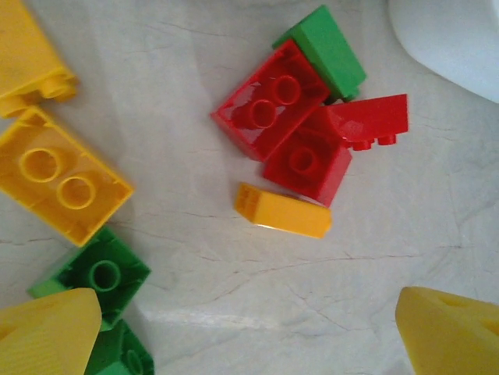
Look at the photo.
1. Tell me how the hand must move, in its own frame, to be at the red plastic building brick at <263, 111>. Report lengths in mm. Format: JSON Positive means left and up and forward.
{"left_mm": -8, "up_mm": 42, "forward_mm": 75}
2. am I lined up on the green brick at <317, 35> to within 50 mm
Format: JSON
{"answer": false}
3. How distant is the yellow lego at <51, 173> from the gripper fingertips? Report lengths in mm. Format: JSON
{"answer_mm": 92}
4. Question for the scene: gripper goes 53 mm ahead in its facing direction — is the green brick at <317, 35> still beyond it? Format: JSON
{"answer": true}
